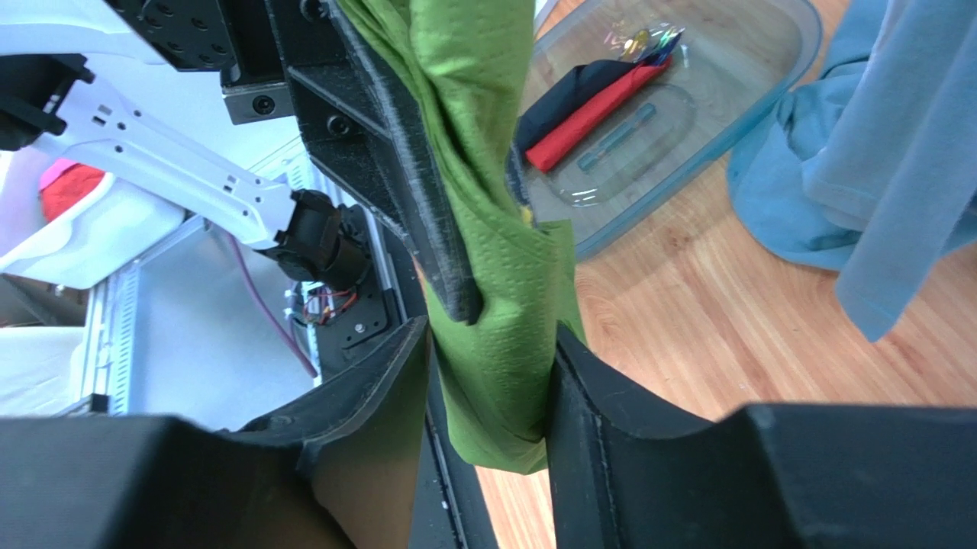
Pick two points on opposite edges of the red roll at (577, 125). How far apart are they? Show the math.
Real size ≈ 16.7 cm
Endpoints: (533, 165), (647, 65)
Size in the image = √((647 − 533)² + (165 − 65)²) = 152 px
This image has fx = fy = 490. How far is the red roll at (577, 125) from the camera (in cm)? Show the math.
Depth = focal length × real size / size in the image = 490 × 16.7 / 152 = 53.8 cm
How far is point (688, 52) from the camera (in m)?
0.56
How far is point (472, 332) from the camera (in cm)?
10.3
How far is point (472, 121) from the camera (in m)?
0.08
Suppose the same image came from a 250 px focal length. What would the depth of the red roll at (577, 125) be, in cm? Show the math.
Depth = focal length × real size / size in the image = 250 × 16.7 / 152 = 27.5 cm
